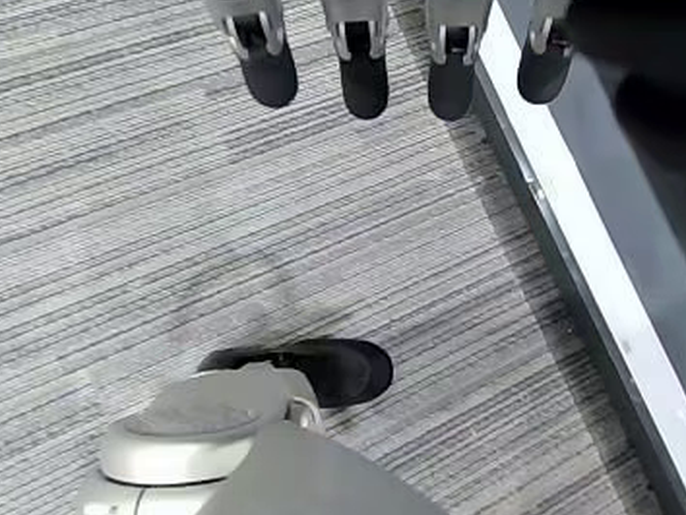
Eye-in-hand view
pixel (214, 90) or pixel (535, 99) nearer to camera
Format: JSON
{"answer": "pixel (535, 99)"}

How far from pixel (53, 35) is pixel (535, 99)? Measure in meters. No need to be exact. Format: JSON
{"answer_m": 0.60}

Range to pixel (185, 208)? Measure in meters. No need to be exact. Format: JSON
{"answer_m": 0.63}

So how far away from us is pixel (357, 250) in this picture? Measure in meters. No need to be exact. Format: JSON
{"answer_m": 0.64}

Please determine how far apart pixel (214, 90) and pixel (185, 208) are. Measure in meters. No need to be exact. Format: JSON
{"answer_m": 0.13}

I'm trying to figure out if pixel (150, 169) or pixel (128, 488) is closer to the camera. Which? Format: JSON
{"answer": "pixel (128, 488)"}

